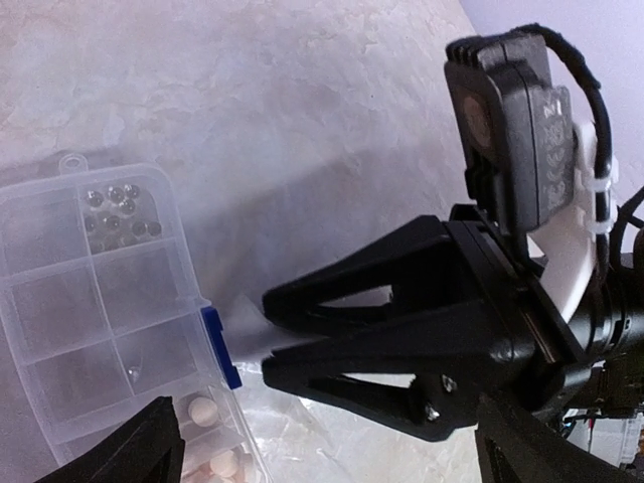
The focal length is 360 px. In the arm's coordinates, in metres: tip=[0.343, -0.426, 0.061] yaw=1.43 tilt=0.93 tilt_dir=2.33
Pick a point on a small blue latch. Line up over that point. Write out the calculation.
Small blue latch: at (211, 316)
Going straight down, the gripper lands at: (242, 390)
Gap right in the image ≈ -0.023 m
Gap up in the image ≈ 0.030 m
Image right, in the arm's axes = (cos(yaw), sin(yaw)) = (cos(1.43), sin(1.43)) = (0.140, 0.990)
Image up, in the arm's axes = (-sin(yaw), cos(yaw)) = (-0.990, 0.140)
Move = gap right × image right + gap up × image up = -0.023 × (0.140, 0.990) + 0.030 × (-0.990, 0.140) = (-0.033, -0.019) m
New position = tip + move = (0.343, -0.426) + (-0.033, -0.019) = (0.310, -0.445) m
Distance to move = √((-0.033)² + (-0.019)²) = 0.038 m
Lined up to begin with (within 0.02 m)? 0.038 ≥ 0.02, so no
